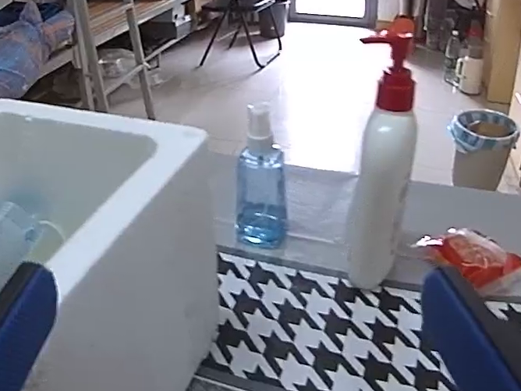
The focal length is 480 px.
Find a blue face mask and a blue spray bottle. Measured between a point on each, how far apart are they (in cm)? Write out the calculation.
Blue face mask: pixel (2, 251), depth ~ 30.1 cm
Blue spray bottle: pixel (260, 181), depth ~ 39.5 cm
Difference across the image ~ 18.9 cm
Depth difference = 39.5 - 30.1 = 9.4 cm
Total distance = sqrt(difference across the image**2 + depth difference**2) = sqrt(18.9**2 + 9.4**2) = 21.1 cm
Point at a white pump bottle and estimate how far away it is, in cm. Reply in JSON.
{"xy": [382, 181], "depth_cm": 32.1}
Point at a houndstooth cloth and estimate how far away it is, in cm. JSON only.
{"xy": [315, 353], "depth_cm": 31.1}
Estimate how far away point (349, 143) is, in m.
2.121
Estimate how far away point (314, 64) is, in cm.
307.5
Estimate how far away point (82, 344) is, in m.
0.167
